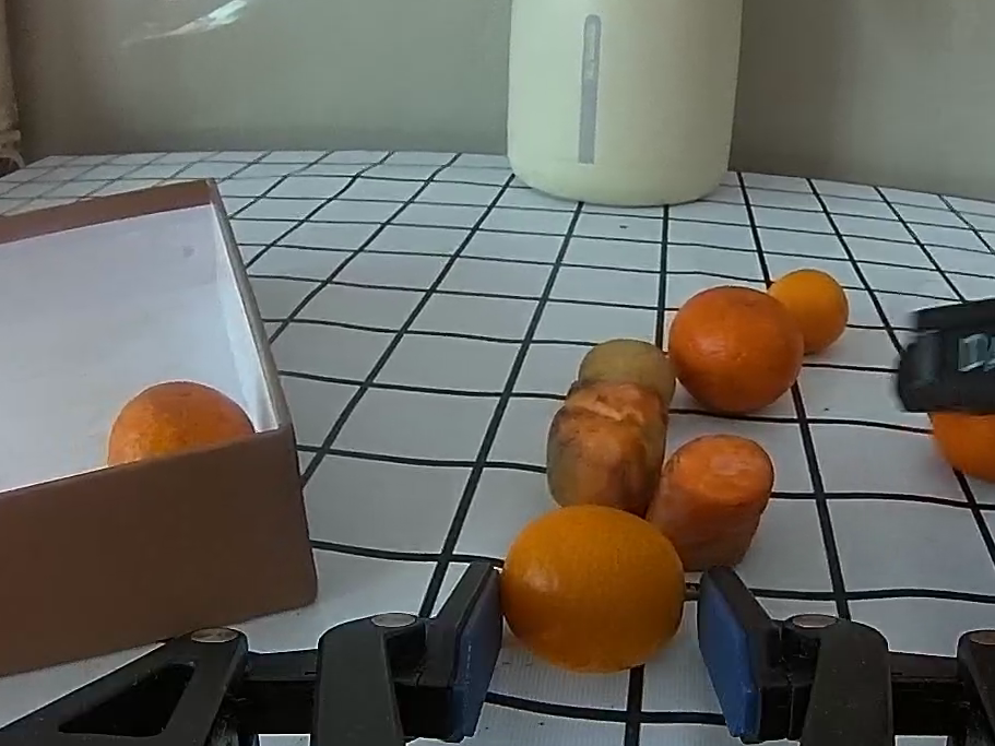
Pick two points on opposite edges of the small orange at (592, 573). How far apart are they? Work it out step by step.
True size ≈ 3.1 cm
Endpoints: (592, 505), (592, 672)
Apparent size = 672 − 505 = 167 px
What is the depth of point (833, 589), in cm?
18.7
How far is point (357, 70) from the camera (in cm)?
55.2
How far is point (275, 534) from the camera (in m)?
0.160
